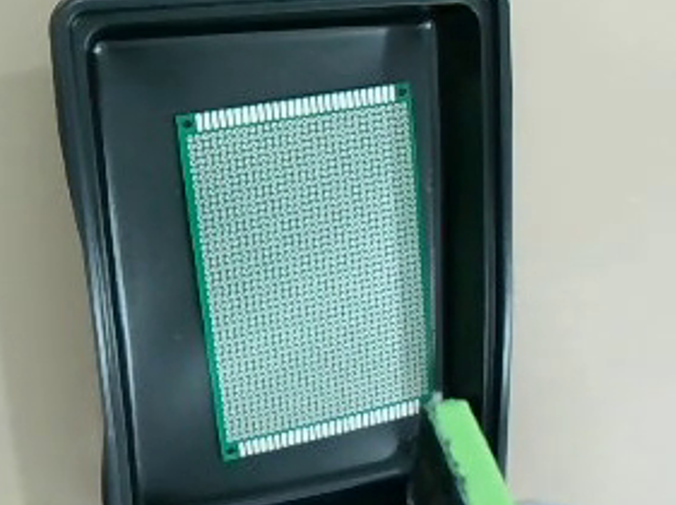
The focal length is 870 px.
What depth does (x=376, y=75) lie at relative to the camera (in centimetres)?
28.2

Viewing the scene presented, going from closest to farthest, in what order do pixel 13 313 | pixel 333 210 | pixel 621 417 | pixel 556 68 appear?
pixel 13 313
pixel 333 210
pixel 556 68
pixel 621 417

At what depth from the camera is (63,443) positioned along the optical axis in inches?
10.72

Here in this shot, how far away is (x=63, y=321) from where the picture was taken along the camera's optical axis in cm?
26.3

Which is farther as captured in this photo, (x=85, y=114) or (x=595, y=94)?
(x=595, y=94)

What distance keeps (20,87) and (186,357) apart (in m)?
0.102

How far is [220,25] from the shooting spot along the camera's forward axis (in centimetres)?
24.7

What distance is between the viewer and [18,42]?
23.8 centimetres

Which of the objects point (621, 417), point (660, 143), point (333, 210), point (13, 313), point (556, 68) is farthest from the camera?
point (621, 417)

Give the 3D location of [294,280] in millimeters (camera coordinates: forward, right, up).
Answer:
(287, -14, -9)

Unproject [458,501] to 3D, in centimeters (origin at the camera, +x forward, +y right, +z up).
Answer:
(12.2, 1.8, -3.6)

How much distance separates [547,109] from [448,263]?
6.9cm

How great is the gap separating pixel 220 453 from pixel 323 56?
138 mm

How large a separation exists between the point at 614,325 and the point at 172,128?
0.200m

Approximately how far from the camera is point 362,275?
0.296 m

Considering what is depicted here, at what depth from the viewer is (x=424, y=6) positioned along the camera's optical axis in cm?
25.9

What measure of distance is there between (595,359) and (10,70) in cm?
25.1

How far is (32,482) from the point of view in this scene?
27.1 centimetres

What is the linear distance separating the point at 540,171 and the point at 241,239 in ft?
0.382

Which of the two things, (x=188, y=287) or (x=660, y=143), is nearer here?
(x=188, y=287)

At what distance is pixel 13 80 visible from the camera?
9.47 inches

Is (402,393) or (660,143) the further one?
(660,143)

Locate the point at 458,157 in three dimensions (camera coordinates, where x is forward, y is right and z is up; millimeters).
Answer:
(288, 41, 31)
